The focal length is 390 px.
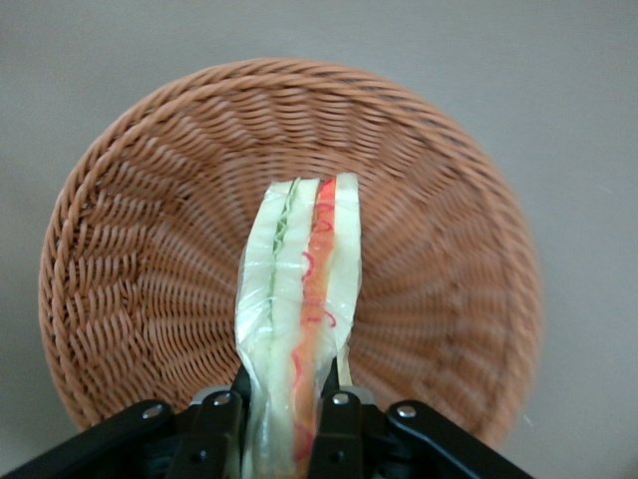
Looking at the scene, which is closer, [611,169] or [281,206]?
[281,206]

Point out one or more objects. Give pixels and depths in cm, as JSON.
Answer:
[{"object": "basket", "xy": [131, 280], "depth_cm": 26.8}, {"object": "sandwich", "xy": [300, 319], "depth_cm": 14.5}]

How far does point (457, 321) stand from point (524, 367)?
0.166 feet

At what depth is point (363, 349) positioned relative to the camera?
0.877 ft

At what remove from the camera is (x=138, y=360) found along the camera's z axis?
27.2cm

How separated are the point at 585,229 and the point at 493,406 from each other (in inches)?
5.29

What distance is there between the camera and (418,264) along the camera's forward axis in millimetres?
256

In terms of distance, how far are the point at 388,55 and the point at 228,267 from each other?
0.573 feet

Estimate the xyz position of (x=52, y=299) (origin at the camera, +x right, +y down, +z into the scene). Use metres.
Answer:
(-0.161, 0.033, 0.230)

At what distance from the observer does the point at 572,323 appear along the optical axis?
269mm

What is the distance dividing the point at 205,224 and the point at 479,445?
21.4 centimetres

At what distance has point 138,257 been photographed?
0.27 metres

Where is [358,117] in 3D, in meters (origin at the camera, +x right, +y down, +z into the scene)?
(0.021, -0.072, 0.217)

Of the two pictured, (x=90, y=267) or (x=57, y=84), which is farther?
(x=57, y=84)

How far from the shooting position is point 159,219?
0.26 meters

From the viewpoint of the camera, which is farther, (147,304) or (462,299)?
(147,304)

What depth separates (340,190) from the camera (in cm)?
17.8

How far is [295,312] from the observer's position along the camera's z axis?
0.15 metres
